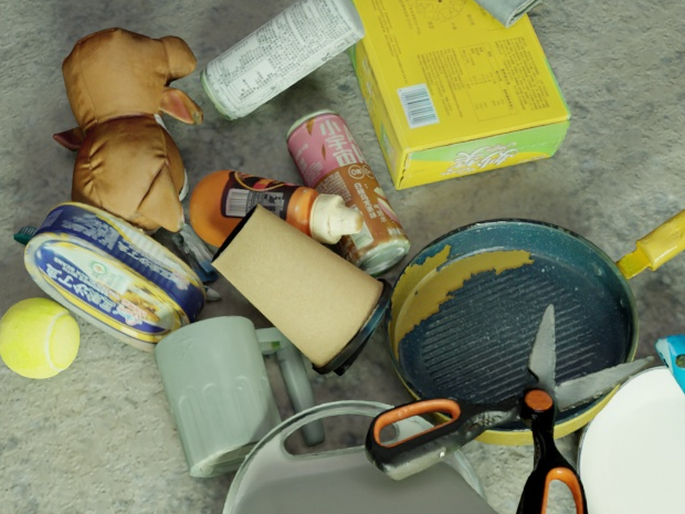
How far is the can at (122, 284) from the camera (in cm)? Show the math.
Edges: (39, 225), (189, 323)
Physical span across the view ≈ 14.4 cm
Span in the image = √((189 − 39)² + (323 − 225)²) = 179 px
Focal length ≈ 1010 px
Distance = focal length × physical span ÷ span in the image = 1010 × 14.4 ÷ 179 = 81.3 cm
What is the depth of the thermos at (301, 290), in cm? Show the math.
Edges: (223, 243), (367, 340)
Physical span across the view ≈ 13.8 cm
Span in the image = √((367 − 223)² + (340 − 243)²) = 174 px
Distance = focal length × physical span ÷ span in the image = 1010 × 13.8 ÷ 174 = 80.1 cm
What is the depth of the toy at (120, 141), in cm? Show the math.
Edges: (133, 31), (134, 226)
Physical span across the view ≈ 16.7 cm
Span in the image = √((134 − 133)² + (226 − 31)²) = 195 px
Distance = focal length × physical span ÷ span in the image = 1010 × 16.7 ÷ 195 = 86.5 cm
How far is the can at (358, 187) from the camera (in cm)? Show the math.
Edges: (305, 115), (388, 270)
Physical span across the view ≈ 15.4 cm
Span in the image = √((388 − 305)² + (270 − 115)²) = 176 px
Distance = focal length × physical span ÷ span in the image = 1010 × 15.4 ÷ 176 = 88.4 cm
